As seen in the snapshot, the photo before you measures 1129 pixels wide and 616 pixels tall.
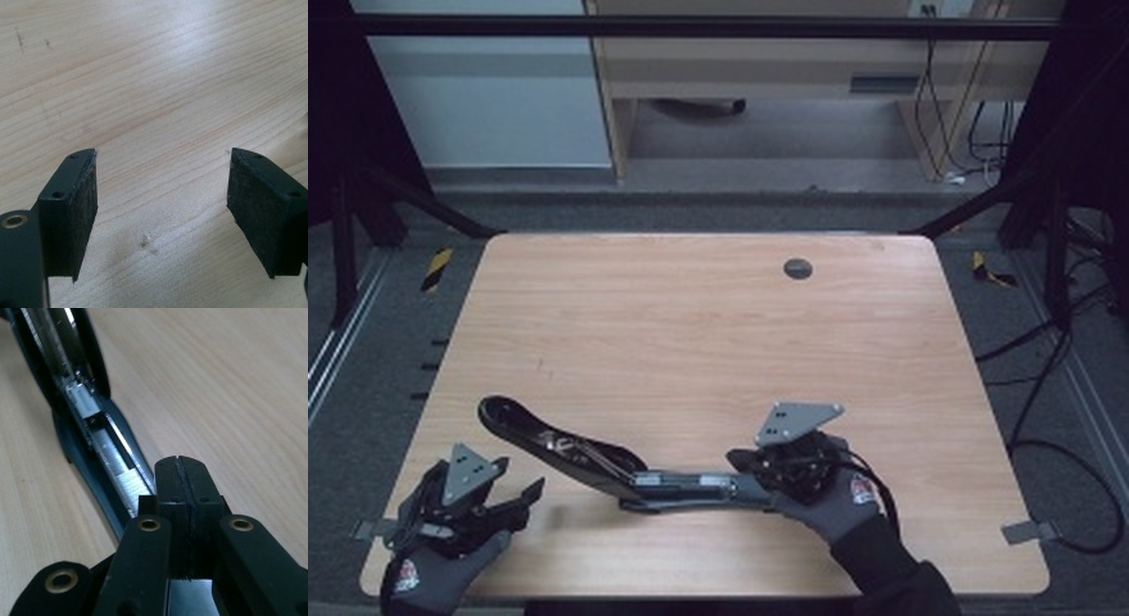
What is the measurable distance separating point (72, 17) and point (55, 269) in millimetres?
234

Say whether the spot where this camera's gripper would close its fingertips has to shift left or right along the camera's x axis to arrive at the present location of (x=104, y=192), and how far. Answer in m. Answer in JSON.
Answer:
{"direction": "left", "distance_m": 0.030}

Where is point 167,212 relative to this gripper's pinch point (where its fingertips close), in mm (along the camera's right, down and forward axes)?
(5, 23, 33)

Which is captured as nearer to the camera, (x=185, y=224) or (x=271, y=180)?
(x=271, y=180)

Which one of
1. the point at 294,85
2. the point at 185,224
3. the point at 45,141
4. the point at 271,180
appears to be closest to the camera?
the point at 271,180

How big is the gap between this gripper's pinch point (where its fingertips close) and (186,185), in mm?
46

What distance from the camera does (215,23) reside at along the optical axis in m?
0.234

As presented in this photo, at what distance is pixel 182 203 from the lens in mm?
150

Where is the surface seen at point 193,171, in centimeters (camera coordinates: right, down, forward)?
(2.2, 1.0, 16.0)

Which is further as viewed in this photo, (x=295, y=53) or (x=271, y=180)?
(x=295, y=53)

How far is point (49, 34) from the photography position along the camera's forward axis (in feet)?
0.763

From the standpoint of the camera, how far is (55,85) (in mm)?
199

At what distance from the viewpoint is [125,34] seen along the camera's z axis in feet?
0.755

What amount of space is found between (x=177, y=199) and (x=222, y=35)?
147 millimetres

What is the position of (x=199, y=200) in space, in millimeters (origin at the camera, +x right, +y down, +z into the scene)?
(24, 25, 150)

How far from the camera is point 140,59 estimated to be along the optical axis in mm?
212

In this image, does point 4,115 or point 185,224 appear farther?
point 4,115

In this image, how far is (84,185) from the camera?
8.5 centimetres

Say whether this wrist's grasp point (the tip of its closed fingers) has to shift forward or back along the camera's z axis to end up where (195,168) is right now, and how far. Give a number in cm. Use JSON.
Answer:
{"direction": "forward", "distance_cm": 4.7}

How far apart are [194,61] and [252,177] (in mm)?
143

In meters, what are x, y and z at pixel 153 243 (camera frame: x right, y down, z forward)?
(-0.001, 0.044, 0.139)

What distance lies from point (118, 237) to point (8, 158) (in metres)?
0.086

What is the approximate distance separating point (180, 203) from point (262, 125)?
0.074m

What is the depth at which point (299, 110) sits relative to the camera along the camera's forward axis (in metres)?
0.182

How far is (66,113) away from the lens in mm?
184

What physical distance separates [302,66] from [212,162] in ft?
0.350

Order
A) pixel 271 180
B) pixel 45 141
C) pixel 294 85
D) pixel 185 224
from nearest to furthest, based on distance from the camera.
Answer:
pixel 271 180 → pixel 185 224 → pixel 45 141 → pixel 294 85
